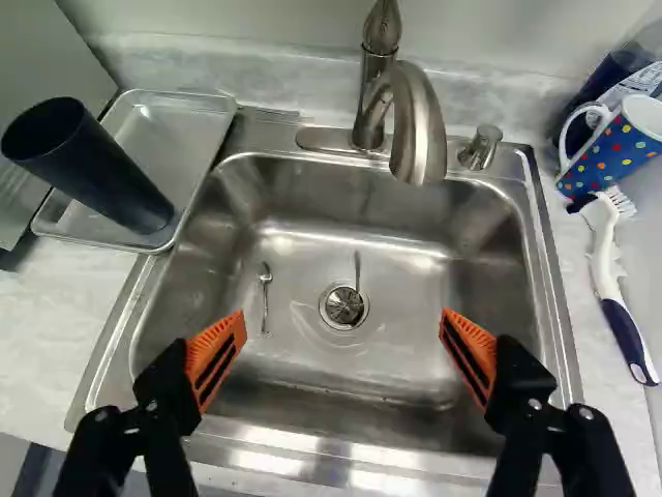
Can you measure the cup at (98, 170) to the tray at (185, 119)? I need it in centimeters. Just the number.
27.8

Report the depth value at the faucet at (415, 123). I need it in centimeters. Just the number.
20.7

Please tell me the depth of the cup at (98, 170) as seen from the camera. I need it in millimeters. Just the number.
268

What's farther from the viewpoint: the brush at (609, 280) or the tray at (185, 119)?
tray

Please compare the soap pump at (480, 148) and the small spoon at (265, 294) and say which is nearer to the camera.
soap pump

